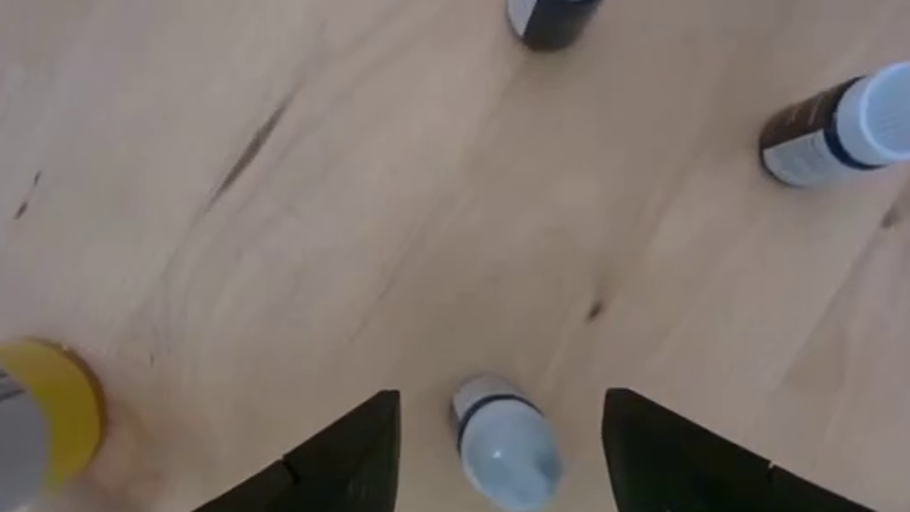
If the small dark bottle at (558, 27) is nudged a bit to the left in the camera view, does the horizontal gap between it and the small white-capped bottle at (877, 120) shrink?

no

Rotate the picture 90 degrees anticlockwise: which edge, top or bottom, is the small white-capped bottle at (877, 120) now closer to?

top

